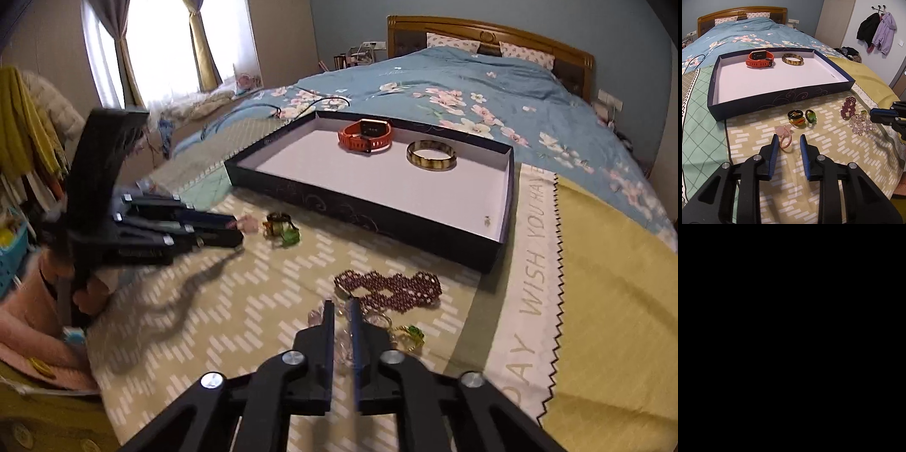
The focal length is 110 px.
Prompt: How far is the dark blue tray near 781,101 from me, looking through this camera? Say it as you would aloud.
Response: Sixteen centimetres.

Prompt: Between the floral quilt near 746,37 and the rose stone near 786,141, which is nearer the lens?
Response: The rose stone.

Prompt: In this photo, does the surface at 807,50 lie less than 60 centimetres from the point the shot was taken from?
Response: Yep.

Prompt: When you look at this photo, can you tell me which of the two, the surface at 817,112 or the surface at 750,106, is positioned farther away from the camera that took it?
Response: The surface at 817,112.

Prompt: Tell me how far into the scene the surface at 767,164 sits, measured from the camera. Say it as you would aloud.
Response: Seven centimetres.

